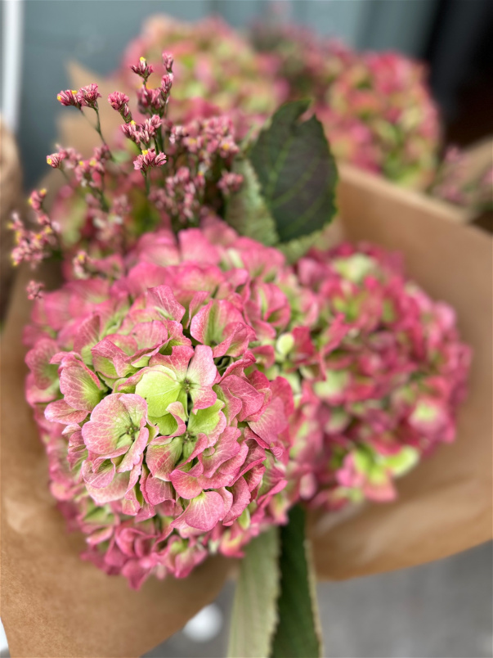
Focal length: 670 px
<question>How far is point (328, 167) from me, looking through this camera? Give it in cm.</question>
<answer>Its depth is about 39.8 centimeters.</answer>
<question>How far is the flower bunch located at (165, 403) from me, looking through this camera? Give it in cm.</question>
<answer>Its depth is about 30.4 centimeters.</answer>
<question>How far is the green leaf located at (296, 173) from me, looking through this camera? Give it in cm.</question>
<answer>Its depth is about 40.3 centimeters.</answer>
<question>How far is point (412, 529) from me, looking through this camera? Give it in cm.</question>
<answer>Its depth is about 43.0 centimeters.</answer>
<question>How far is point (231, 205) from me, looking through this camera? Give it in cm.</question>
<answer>Its depth is about 38.8 centimeters.</answer>
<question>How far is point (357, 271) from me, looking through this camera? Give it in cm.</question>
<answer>Its depth is about 43.3 centimeters.</answer>
